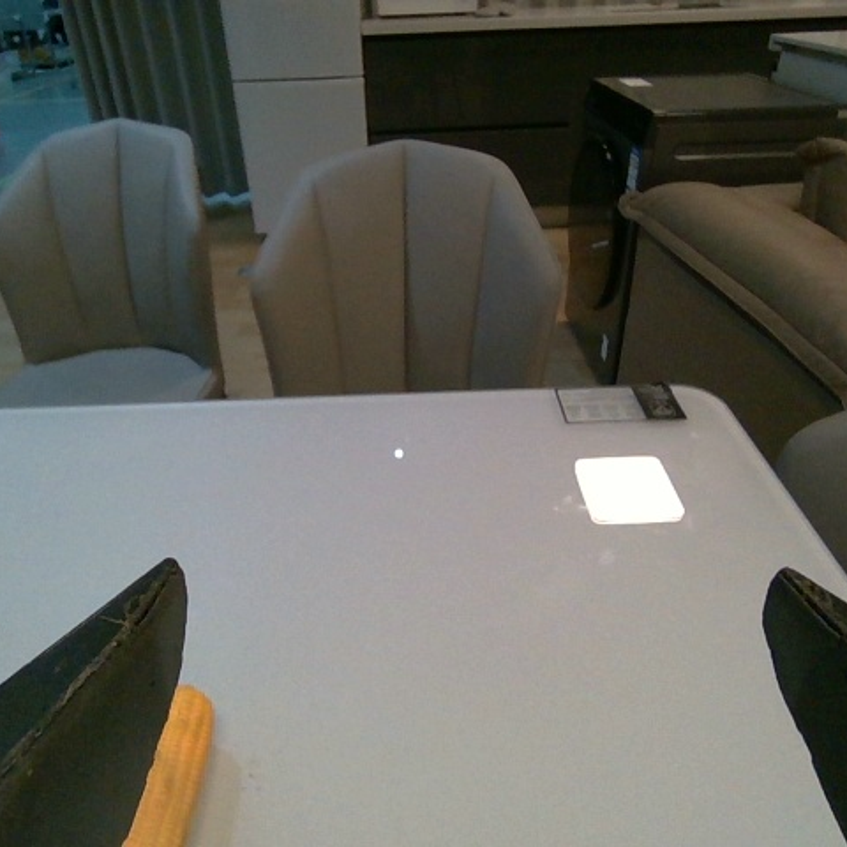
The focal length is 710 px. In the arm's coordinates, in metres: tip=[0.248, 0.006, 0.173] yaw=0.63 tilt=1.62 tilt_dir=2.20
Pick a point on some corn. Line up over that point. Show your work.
Corn: pixel (175, 777)
Where the gripper would land: below the image
Error right in the image ~ -0.155 m
Error up in the image ~ 0.185 m
Image right, in the arm's axes = (cos(yaw), sin(yaw)) = (cos(0.63), sin(0.63)) = (0.808, 0.589)
Image up, in the arm's axes = (-sin(yaw), cos(yaw)) = (-0.589, 0.808)
Move = error right * image right + error up * image up = -0.155 * (0.808, 0.589) + 0.185 * (-0.589, 0.808) = (-0.234, 0.058) m
Goal = tip + move = (0.248, 0.006) + (-0.234, 0.058) = (0.014, 0.064) m
Length of the move = sqrt((-0.234)**2 + 0.058**2) = 0.241 m
Already lined up (within 0.02 m)? 0.241 >= 0.02, so no
